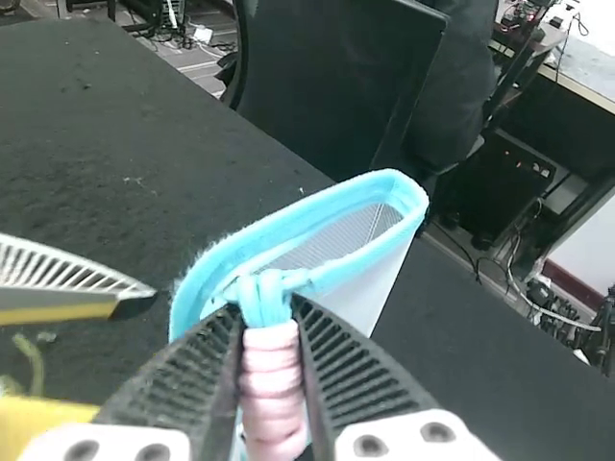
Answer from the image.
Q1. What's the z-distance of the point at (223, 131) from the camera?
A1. It's 20.9 inches away.

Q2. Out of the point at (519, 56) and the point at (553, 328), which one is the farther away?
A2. The point at (553, 328) is further.

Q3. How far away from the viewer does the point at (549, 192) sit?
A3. Looks like 66.4 inches.

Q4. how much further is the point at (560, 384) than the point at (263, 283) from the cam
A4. 11.2 inches more distance.

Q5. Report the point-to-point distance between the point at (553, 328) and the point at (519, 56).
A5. Approximately 36.6 inches.

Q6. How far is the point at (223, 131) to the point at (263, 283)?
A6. About 17.2 inches, straight-line.

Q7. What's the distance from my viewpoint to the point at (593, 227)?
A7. Somewhere near 62.7 inches.

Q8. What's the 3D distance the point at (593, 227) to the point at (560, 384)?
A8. Roughly 57.1 inches.

